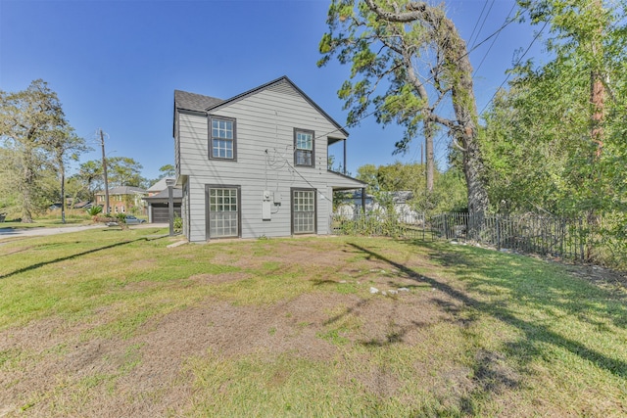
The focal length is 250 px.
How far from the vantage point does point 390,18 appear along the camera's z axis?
9133mm

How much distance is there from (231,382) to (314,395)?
0.68 metres

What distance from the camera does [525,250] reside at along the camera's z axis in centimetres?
770

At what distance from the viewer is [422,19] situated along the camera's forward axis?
9.35 meters

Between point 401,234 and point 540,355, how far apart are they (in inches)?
361

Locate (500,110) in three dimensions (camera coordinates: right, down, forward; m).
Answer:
(6.83, -3.62, 9.19)

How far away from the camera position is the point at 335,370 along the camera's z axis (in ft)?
7.03

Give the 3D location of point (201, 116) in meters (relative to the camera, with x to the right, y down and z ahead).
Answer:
(-4.16, -3.45, 9.31)

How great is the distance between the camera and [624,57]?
4.73 m

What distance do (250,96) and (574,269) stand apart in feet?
36.4

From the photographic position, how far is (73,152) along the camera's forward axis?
26.5 meters

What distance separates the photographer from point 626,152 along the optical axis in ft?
12.6

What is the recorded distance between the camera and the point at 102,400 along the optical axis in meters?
1.83

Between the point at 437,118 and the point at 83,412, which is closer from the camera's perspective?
the point at 83,412

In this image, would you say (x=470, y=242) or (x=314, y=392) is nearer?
(x=314, y=392)

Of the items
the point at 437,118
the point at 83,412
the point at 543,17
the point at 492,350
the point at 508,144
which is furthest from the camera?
the point at 437,118

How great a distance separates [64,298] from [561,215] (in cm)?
1087

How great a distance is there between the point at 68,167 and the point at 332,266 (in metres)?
33.7

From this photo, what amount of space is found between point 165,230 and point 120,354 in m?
14.5

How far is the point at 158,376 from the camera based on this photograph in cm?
208

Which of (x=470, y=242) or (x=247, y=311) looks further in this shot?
(x=470, y=242)

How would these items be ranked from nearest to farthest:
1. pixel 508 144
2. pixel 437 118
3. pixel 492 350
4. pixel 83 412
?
pixel 83 412 < pixel 492 350 < pixel 508 144 < pixel 437 118

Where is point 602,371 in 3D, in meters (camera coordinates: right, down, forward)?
(2.36, 1.33, 2.05)
